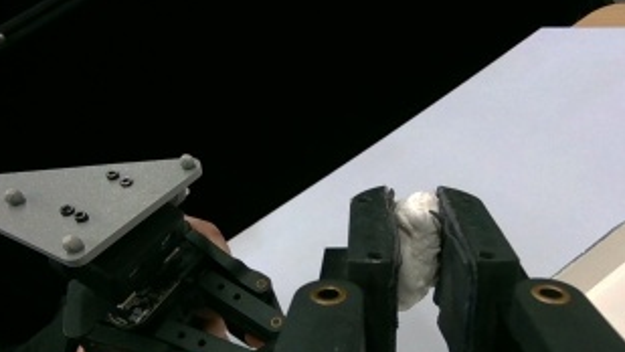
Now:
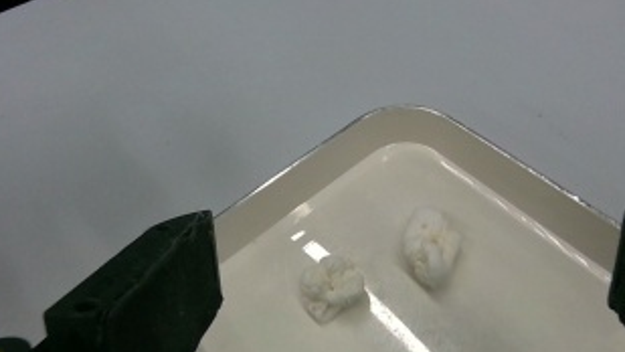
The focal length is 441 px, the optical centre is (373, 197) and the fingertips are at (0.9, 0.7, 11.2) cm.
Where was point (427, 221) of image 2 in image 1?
out of view
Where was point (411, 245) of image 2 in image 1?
out of view
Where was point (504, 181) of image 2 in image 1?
out of view
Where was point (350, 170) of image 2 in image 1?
[614, 272]
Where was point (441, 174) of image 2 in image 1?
out of view
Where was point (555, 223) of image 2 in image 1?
out of view
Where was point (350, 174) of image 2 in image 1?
[614, 276]
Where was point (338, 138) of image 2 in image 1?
[600, 245]
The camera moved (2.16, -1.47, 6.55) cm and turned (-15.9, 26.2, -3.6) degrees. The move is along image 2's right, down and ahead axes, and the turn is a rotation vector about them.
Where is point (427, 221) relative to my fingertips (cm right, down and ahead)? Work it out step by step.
In image 1: out of view, so can't triangulate
Depth by eye ≈ 17.0 cm
Right of the camera = (x - centre x) · depth / focal length = (427 - 373) · 17.0 / 441 = 2.1 cm
Down from the camera = (y - centre y) · depth / focal length = (221 - 197) · 17.0 / 441 = 0.9 cm
From the fingertips = (right, down, depth) - fingertips = (2.1, 0.9, 17.0) - (0.9, 0.7, 11.2) = (1.2, 0.2, 5.8) cm
If I closed now, would that point be between the fingertips? no
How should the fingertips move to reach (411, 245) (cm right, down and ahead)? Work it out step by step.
In image 1: out of view, so can't triangulate
Depth by eye ≈ 16.5 cm
Right of the camera = (x - centre x) · depth / focal length = (411 - 373) · 16.5 / 441 = 1.4 cm
Down from the camera = (y - centre y) · depth / focal length = (245 - 197) · 16.5 / 441 = 1.8 cm
From the fingertips = (right, down, depth) - fingertips = (1.4, 1.8, 16.5) - (0.9, 0.7, 11.2) = (0.5, 1.1, 5.3) cm
If I closed now, would that point be between the fingertips? no
